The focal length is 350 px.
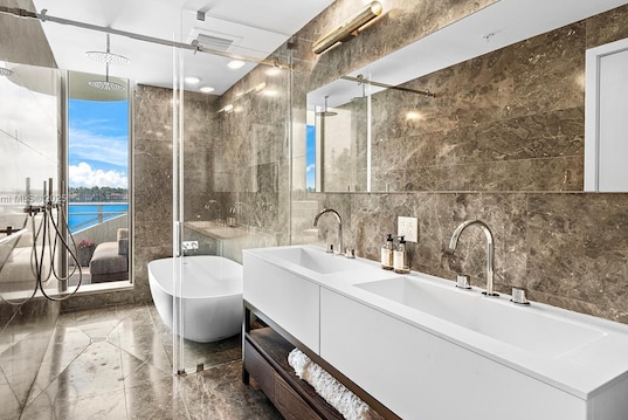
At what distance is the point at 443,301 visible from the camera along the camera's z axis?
150 cm

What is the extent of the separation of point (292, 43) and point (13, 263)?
2.37 m

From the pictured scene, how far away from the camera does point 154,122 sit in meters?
3.99

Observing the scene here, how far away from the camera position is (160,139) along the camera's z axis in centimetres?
403

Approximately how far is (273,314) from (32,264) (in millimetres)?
1619

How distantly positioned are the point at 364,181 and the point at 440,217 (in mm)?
569

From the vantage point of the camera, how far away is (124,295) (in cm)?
398

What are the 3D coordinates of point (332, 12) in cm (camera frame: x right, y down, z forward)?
(12, -135, 238)

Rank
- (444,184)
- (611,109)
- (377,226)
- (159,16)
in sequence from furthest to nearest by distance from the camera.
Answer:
(159,16), (377,226), (444,184), (611,109)

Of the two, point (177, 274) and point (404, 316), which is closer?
point (404, 316)

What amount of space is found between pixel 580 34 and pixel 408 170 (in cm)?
82

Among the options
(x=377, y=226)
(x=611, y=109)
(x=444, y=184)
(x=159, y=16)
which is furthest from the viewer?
(x=159, y=16)

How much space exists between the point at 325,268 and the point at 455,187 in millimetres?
1002

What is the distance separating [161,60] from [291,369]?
298 centimetres

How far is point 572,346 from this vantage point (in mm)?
1132

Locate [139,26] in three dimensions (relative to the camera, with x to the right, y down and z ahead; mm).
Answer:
(-1351, -1422, 2593)

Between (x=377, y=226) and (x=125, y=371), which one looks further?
(x=125, y=371)

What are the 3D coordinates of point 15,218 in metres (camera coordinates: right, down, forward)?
(-1.61, 0.04, 1.79)

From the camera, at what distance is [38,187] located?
7.61 ft

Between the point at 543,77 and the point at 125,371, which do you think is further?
the point at 125,371

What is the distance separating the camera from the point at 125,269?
4.09 metres

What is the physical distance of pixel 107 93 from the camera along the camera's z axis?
3.83 m

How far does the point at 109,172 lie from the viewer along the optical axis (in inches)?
157
